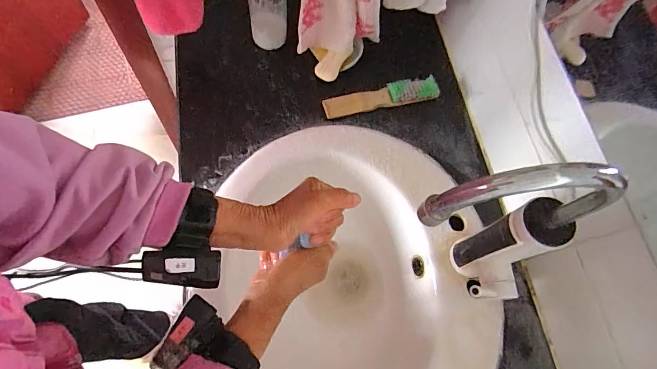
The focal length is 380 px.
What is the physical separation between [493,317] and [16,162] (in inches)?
22.10

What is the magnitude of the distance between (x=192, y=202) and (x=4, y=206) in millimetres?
139

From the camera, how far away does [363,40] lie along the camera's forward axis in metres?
0.665

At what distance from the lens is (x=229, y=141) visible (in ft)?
2.026

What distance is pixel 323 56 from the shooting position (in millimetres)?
666

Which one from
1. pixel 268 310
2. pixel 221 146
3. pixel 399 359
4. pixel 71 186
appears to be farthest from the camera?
pixel 221 146

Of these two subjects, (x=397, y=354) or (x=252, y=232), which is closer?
(x=252, y=232)

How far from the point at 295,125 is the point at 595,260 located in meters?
0.463

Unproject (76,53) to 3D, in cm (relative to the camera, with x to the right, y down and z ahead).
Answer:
(-98.8, -51.5, 147.4)

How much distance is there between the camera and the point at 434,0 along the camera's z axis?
621 millimetres

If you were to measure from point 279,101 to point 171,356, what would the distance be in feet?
1.423

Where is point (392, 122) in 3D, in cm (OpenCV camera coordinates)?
(11.2, -10.9, 65.6)

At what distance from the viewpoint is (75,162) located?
0.317 meters

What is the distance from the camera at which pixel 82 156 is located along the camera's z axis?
0.323m

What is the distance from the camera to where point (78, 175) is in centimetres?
31.0

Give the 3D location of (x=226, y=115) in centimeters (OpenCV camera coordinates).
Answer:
(-17.4, -11.8, 64.2)

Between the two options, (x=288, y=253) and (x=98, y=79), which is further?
(x=98, y=79)

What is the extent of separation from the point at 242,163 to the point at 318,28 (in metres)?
0.258

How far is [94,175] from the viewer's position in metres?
0.317

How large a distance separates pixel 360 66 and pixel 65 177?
1.652 ft

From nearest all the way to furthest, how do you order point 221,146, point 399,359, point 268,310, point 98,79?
point 268,310 → point 399,359 → point 221,146 → point 98,79

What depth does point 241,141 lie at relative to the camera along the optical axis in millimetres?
621

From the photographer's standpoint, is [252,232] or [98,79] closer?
[252,232]
